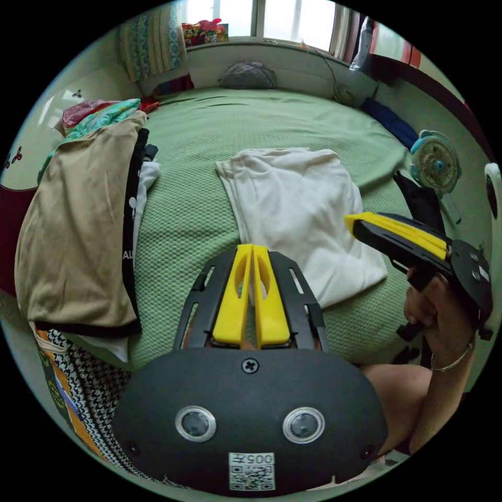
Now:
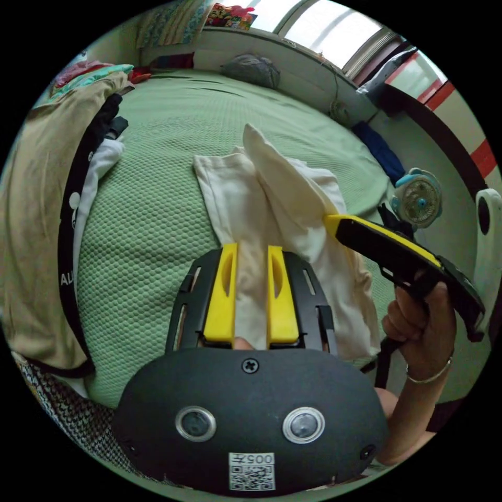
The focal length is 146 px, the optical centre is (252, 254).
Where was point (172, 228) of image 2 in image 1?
[207, 213]
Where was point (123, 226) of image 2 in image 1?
[171, 217]
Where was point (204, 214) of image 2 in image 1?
[228, 201]
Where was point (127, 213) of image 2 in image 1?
[172, 208]
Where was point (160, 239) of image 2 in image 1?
[198, 221]
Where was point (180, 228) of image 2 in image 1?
[212, 212]
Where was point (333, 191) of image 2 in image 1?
[337, 166]
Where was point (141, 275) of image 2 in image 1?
[187, 247]
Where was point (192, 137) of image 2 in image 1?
[211, 149]
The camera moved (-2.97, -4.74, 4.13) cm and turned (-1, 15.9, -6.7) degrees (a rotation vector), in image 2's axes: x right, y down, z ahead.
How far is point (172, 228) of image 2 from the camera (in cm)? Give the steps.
Same point in image 1: (207, 213)
Lens distortion: too large to triangulate
Estimated depth ~ 14.1 cm
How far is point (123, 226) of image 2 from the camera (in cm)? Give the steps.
Same point in image 1: (171, 217)
Lens distortion: too large to triangulate
Estimated depth ~ 12.0 cm
